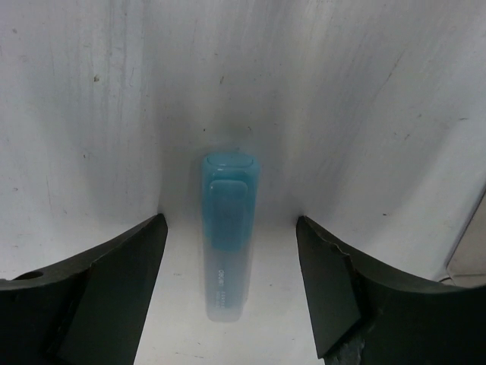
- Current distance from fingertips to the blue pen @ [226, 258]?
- Approximately 0.8 inches.
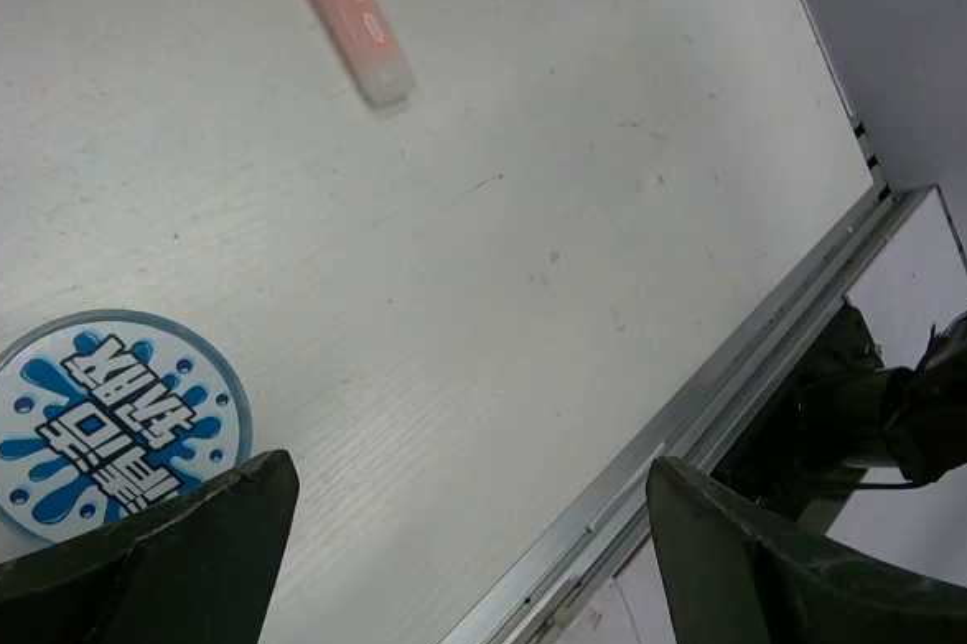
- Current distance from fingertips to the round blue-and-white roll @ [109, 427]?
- Approximately 3.6 inches.
